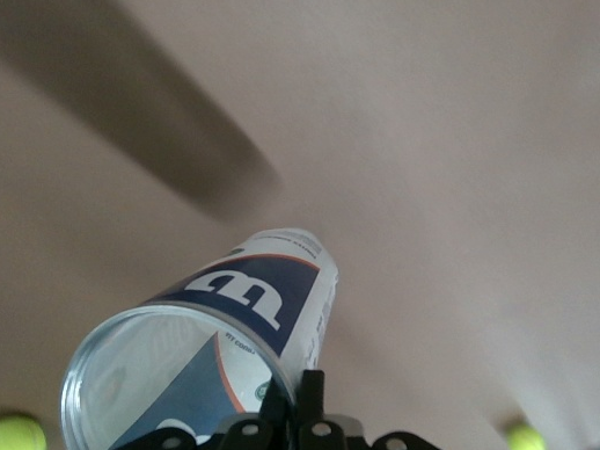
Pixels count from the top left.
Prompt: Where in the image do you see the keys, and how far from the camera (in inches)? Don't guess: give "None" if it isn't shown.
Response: None

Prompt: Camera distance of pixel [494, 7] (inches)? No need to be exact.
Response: 13 inches

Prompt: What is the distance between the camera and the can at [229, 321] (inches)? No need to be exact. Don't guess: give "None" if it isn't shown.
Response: 6 inches

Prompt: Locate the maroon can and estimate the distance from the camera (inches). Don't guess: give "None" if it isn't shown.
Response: None

